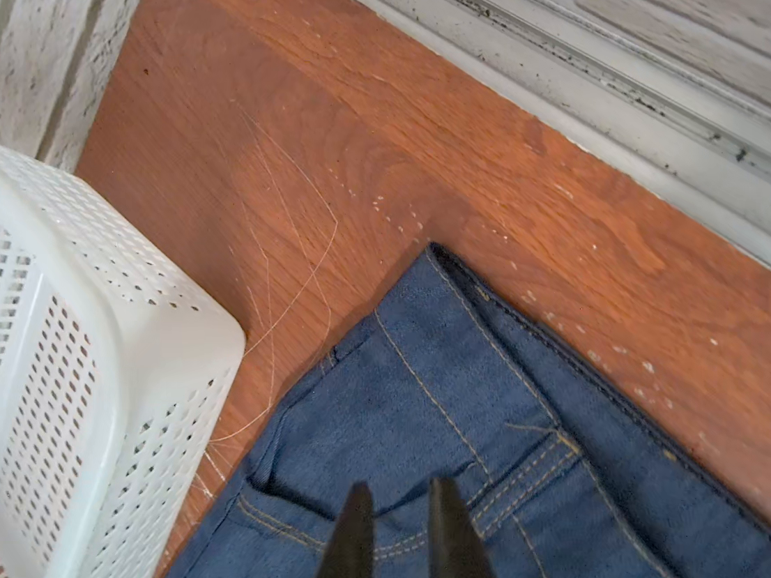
**To tow the trousers at pixel (643, 572) further from the centre of the photo, which side of it should the rope be tied to, right or left?**
Right

**To approach the trousers at pixel (643, 572), should a gripper at the image's centre head left or right in the picture?**
Right

